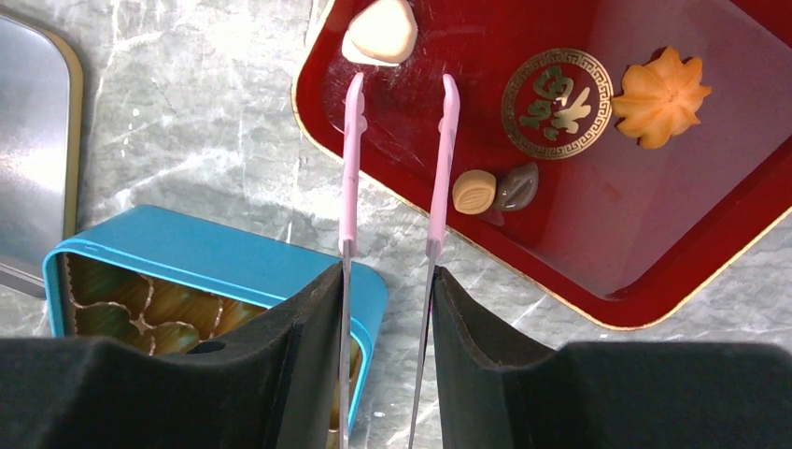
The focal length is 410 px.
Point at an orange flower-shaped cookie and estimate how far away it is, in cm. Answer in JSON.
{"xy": [661, 100], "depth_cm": 18.8}
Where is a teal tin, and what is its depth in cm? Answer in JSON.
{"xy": [158, 242], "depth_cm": 22.9}
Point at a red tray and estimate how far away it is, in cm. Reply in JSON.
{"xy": [642, 217], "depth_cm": 22.4}
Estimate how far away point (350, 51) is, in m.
0.203
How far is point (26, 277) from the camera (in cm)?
29.4
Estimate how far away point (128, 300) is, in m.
0.246
